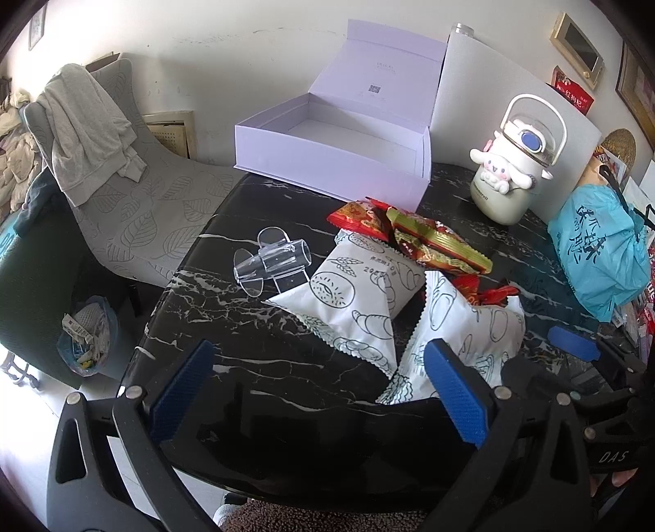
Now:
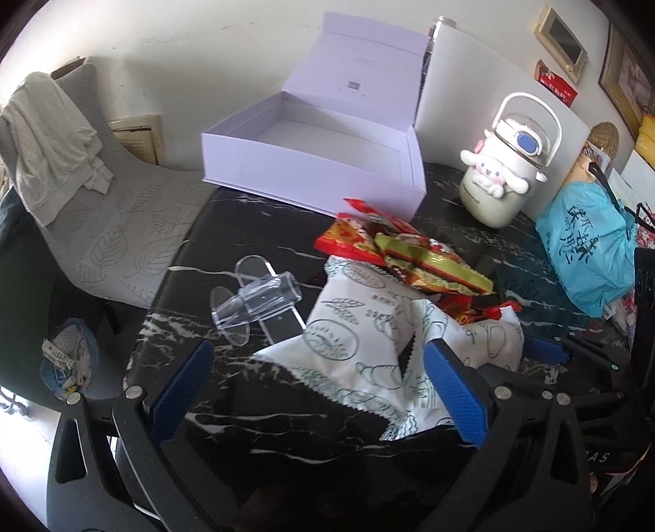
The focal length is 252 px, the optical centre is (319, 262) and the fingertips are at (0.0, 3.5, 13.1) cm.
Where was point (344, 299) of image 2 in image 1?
[347, 258]
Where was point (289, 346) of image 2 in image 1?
[295, 294]
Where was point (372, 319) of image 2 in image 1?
[368, 274]
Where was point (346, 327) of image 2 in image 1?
[345, 279]
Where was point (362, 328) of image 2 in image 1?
[359, 280]
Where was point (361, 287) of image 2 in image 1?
[362, 250]
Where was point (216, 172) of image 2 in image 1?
[245, 160]
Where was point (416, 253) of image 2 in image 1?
[422, 230]
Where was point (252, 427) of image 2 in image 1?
[255, 369]
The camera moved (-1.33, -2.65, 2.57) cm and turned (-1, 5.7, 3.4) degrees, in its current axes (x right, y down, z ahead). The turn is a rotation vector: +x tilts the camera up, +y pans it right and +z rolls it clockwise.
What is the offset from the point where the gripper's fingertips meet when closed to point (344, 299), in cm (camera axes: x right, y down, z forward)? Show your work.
Match in image 1: (347, 258)
Lens distortion: small
Without the rotation = (347, 258) rotated by (1, -5.7, -3.4) degrees = (321, 253)
Disparity in y = 253 - 299 = -46 px
Pixels from centre = 253 - 262 = -9 px
Depth = (focal length * move down - pixels from centre * move ahead) / disparity = (252 * (-2.65) - (-9) * 2.57) / (-46) = (-667.8 - (-23.13)) / (-46) = -644.67 / (-46) = 14.0 cm
Right of the camera = (x - centre x) * depth / focal length = (344 - 319) * 14.0 / 252 = 1.4 cm
Down from the camera = (y - centre y) * depth / focal length = (299 - 262) * 14.0 / 252 = 2.1 cm
From the fingertips = (right, down, depth) - fingertips = (1.4, 2.1, 14.0) - (0.0, 3.5, 13.1) = (1.4, -1.4, 0.9) cm
Would the fingertips close on that exact spot? maybe
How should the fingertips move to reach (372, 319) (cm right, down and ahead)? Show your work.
Match in image 1: (368, 274)
Lens distortion: small
Without the rotation = (368, 274) rotated by (1, -5.7, -3.4) degrees = (343, 267)
Disparity in y = 267 - 319 = -52 px
Pixels from centre = 267 - 262 = 5 px
Depth = (focal length * move down - pixels from centre * move ahead) / disparity = (252 * (-2.65) - 5 * 2.57) / (-52) = (-667.8 - 12.85) / (-52) = -680.65 / (-52) = 13.1 cm
Right of the camera = (x - centre x) * depth / focal length = (372 - 319) * 13.1 / 252 = 2.8 cm
Down from the camera = (y - centre y) * depth / focal length = (319 - 262) * 13.1 / 252 = 3.0 cm
From the fingertips = (right, down, depth) - fingertips = (2.8, 3.0, 13.1) - (0.0, 3.5, 13.1) = (2.8, -0.5, 0.0) cm
Would the fingertips close on that exact spot? maybe
